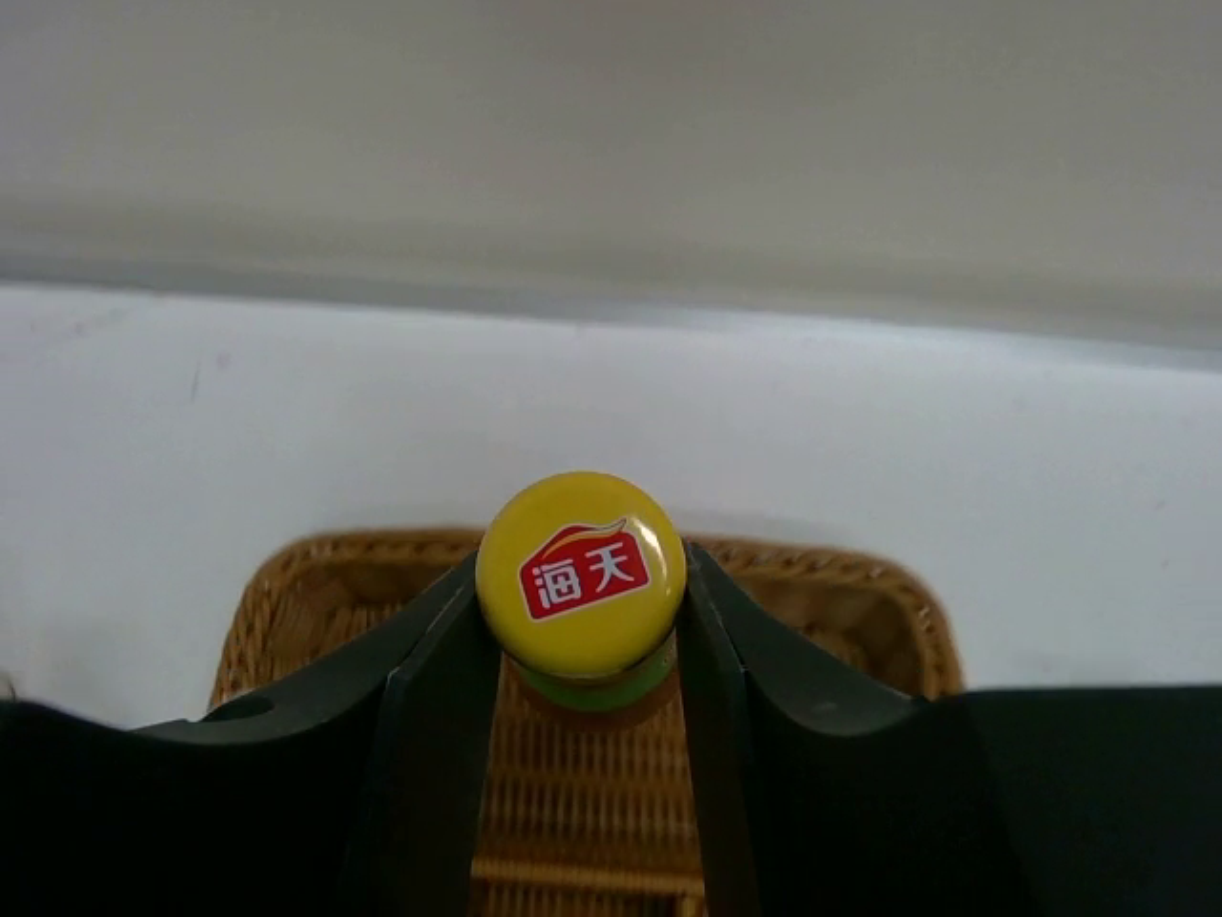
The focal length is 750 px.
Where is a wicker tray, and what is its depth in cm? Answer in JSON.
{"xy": [587, 831], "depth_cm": 30.6}
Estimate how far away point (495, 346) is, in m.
0.444
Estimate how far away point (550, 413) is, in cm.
42.1
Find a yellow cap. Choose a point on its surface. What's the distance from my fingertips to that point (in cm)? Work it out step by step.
Where the fingertips would meet: at (589, 562), depth ~ 14.9 cm
Yellow cap: at (579, 564), depth ~ 11.3 cm
Ahead = object depth - fingertip depth = 11.3 - 14.9 = -3.6 cm
Right of the fingertips ~ 0.0 cm
Down from the fingertips ~ -0.4 cm
Distance = sqrt(ahead**2 + right**2 + down**2) = sqrt((-3.6)**2 + 0.0**2 + (-0.4)**2) = 3.6 cm
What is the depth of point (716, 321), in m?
0.450
